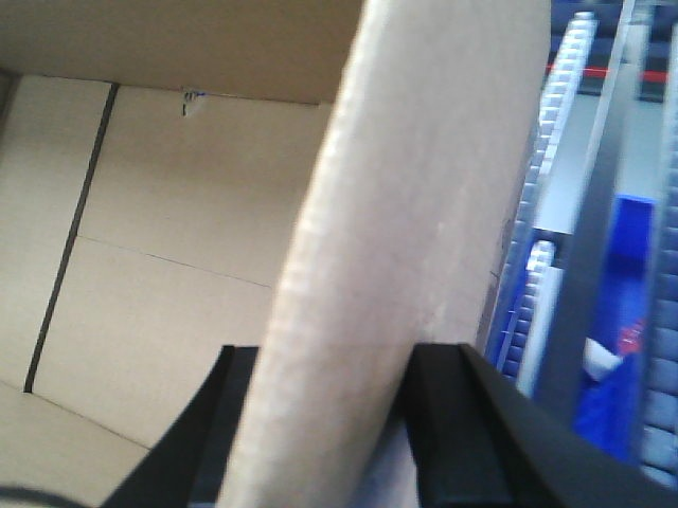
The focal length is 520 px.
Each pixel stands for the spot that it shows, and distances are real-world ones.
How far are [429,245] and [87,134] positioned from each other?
1.330 ft

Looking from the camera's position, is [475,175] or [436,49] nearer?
[436,49]

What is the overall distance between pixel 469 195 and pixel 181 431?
0.09 m

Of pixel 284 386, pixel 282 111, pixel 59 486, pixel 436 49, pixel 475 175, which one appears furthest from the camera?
pixel 282 111

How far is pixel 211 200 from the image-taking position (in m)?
0.38

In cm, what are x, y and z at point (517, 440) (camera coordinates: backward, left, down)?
(-7.4, -2.6, 3.0)

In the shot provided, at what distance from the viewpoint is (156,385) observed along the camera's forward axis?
368mm

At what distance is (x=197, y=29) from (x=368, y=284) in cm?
26.7

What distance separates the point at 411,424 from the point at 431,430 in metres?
0.01

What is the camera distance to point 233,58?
326 mm

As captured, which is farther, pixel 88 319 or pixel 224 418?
pixel 88 319

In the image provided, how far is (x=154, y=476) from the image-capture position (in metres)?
0.07

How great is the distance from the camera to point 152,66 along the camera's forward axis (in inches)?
14.65

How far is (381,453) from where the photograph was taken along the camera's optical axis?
4.09 inches

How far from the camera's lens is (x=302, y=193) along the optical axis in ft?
1.16

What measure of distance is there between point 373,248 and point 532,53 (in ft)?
0.44

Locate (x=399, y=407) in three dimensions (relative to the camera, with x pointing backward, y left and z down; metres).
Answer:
(-0.106, -0.013, 0.035)

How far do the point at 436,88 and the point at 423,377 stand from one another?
54 millimetres

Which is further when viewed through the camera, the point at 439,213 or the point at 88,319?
the point at 88,319

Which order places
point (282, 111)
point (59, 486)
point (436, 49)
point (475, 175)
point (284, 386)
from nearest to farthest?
point (284, 386), point (436, 49), point (475, 175), point (59, 486), point (282, 111)

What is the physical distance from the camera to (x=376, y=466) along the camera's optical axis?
10.3cm

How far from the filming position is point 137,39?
334mm

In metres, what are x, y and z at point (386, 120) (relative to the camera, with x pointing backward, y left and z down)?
(-0.081, -0.008, -0.018)
